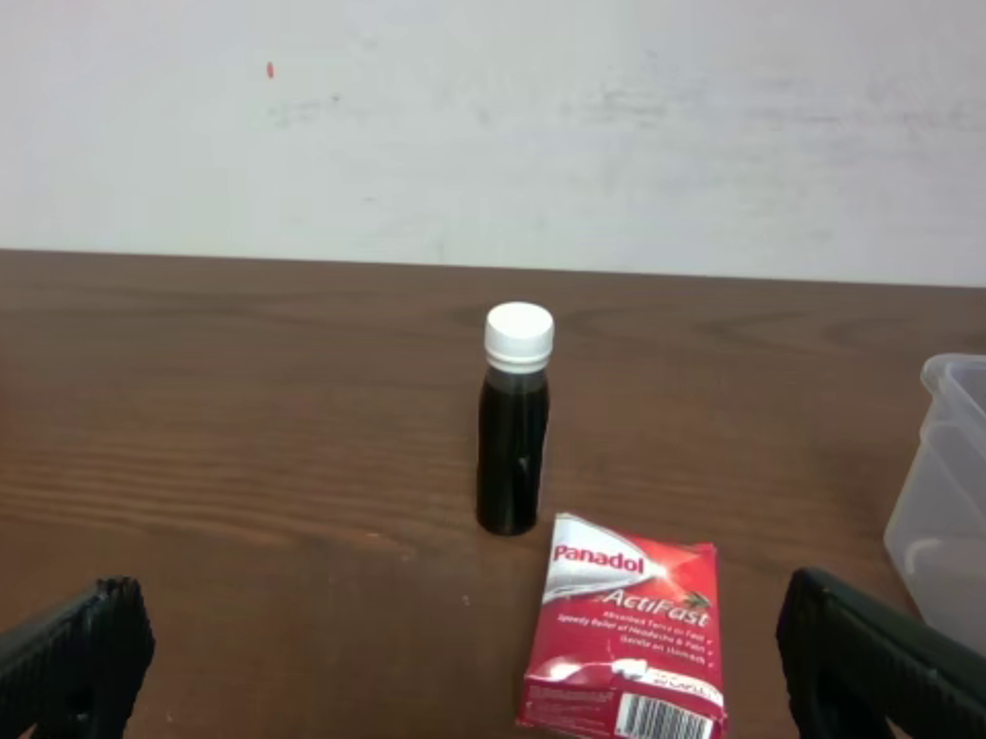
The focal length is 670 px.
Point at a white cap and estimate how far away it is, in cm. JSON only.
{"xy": [518, 325], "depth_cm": 28.7}
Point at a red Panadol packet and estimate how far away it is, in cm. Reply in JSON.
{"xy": [623, 674], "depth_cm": 23.2}
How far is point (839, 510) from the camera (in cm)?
35.0
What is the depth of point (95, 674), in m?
0.083
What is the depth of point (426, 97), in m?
0.541
